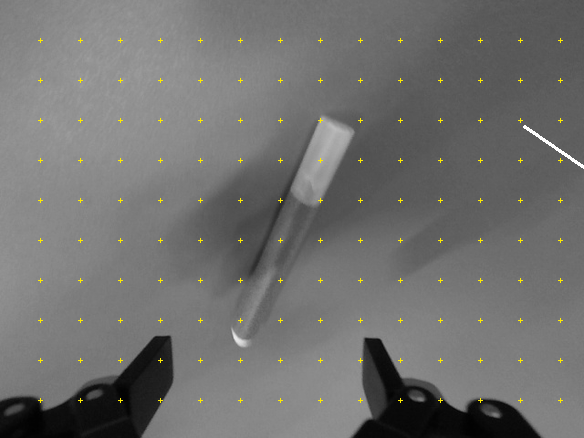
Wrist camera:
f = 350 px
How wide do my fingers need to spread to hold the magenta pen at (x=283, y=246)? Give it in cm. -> Approximately 1.7 centimetres.
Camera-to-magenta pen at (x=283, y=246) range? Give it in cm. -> Approximately 17.6 centimetres.
